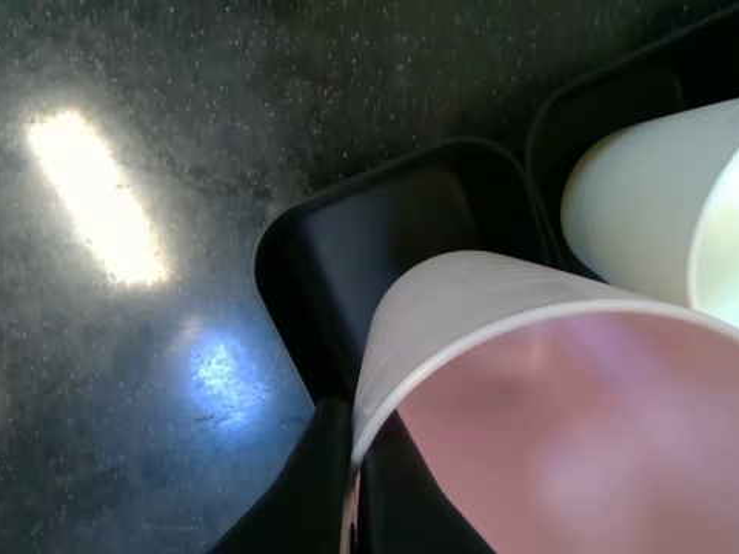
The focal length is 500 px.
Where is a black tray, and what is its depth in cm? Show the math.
Location: (442, 202)
Opposite edges: (278, 327), (530, 194)
Size in pixels = sqrt((530 - 278)^2 + (327 - 194)^2) = 285 px
Actual size ≈ 10.7 cm
Distance from the camera = focal length * actual size / size in pixels = 500 * 10.7 / 285 = 18.8 cm
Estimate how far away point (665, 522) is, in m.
0.105
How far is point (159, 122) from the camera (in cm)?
17.6
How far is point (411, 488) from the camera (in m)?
0.071
